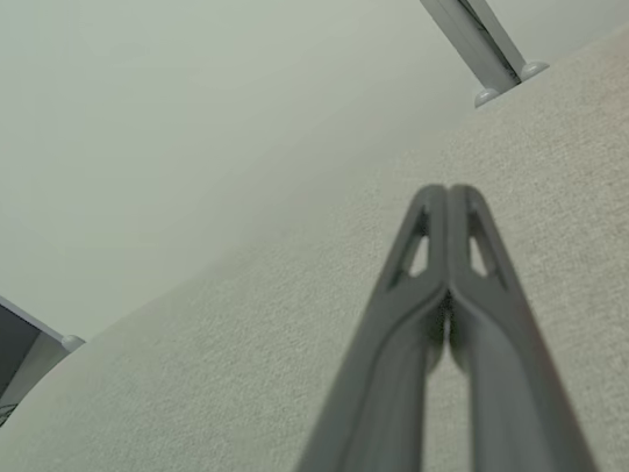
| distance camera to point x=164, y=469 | 0.368 meters |
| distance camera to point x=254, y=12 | 0.702 meters |
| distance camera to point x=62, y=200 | 1.002 meters |
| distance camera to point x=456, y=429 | 0.226 meters |
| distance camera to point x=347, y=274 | 0.368 meters |
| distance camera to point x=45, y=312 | 1.224 meters |
